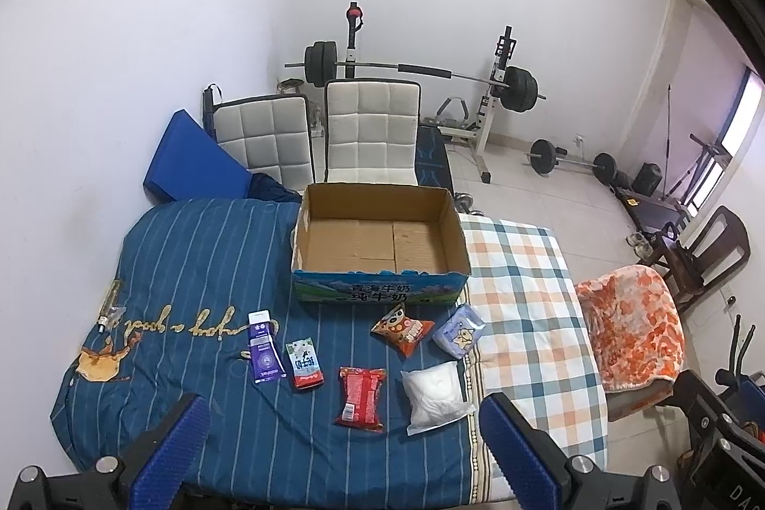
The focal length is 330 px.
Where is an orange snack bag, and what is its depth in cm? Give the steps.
Position in the image: (401, 330)
Opposite edges: (386, 315), (420, 340)
Apparent span = √((420 - 386)² + (340 - 315)²) = 42 px
True span ≈ 8.1 cm
Distance from the camera = focal length × true span / apparent span = 330 × 8.1 / 42 = 63.6 cm
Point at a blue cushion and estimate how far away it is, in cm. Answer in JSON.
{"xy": [188, 161], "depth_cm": 86.2}
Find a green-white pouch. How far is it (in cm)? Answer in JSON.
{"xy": [306, 363], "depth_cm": 56.8}
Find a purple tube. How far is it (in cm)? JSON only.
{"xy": [265, 350], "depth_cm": 59.6}
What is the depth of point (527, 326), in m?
0.621
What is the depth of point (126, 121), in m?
0.595
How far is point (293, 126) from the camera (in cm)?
108.8
